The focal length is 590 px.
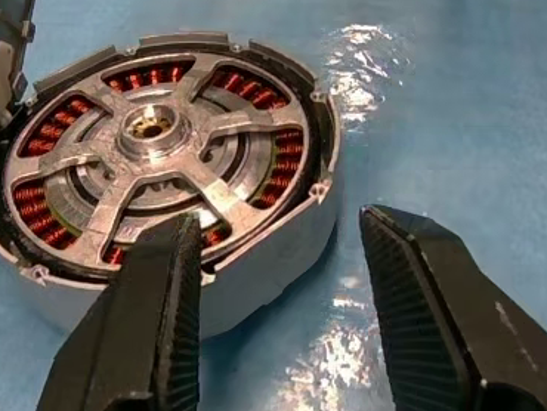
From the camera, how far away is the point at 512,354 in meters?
0.066

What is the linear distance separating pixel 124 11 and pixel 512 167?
17.5cm

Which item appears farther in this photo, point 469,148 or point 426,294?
point 469,148

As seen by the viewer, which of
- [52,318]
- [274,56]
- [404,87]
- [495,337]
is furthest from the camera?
[404,87]

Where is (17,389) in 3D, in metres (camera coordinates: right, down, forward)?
(-0.062, 0.045, 0.140)

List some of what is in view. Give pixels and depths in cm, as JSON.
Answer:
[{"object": "spoked rotor", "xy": [150, 136], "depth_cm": 15.2}]

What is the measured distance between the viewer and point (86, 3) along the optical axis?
26.2 centimetres

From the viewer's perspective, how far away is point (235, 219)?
0.430 ft

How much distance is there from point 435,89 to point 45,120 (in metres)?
0.134

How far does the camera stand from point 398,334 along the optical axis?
0.282 feet

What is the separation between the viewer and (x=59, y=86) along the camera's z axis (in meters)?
0.167

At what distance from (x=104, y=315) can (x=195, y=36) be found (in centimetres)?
12.1

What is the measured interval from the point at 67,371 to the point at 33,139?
0.103m

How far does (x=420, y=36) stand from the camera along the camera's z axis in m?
0.235

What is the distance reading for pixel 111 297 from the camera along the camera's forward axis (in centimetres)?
7.5

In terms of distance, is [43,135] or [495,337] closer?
[495,337]

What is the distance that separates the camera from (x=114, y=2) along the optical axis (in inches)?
10.33

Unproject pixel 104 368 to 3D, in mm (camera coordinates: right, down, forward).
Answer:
(-19, 18, 65)
